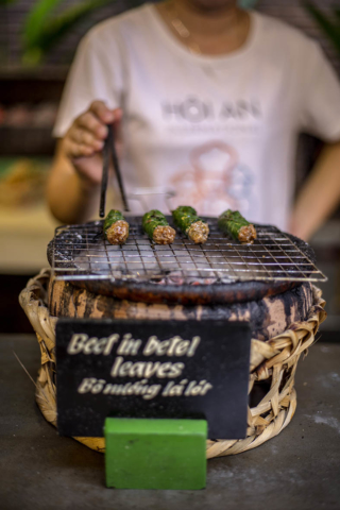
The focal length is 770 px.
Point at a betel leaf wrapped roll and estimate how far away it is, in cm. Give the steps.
Pixel: (190, 223)
Edges: (176, 208), (205, 240)
Apparent size = √((205 - 176)² + (240 - 208)²) = 43 px
Real size ≈ 4.9 cm
Depth = focal length × real size / apparent size = 770 × 4.9 / 43 = 87.7 cm
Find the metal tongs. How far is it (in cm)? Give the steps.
Pixel: (106, 162)
Edges: (104, 217), (111, 124)
Apparent size = √((111 - 104)² + (217 - 124)²) = 93 px
Real size ≈ 12.1 cm
Depth = focal length × real size / apparent size = 770 × 12.1 / 93 = 100.2 cm
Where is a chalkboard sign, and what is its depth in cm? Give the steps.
Pixel: (152, 374)
Edges: (56, 372), (248, 374)
Apparent size = √((248 - 56)² + (374 - 372)²) = 192 px
Real size ≈ 18.1 cm
Depth = focal length × real size / apparent size = 770 × 18.1 / 192 = 72.6 cm
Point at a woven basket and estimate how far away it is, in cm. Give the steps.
Pixel: (261, 369)
Edges: (40, 350), (293, 384)
Apparent size = √((293 - 40)² + (384 - 350)²) = 255 px
Real size ≈ 26.6 cm
Depth = focal length × real size / apparent size = 770 × 26.6 / 255 = 80.3 cm
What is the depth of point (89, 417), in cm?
74.2
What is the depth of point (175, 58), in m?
1.26
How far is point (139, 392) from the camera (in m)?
0.73
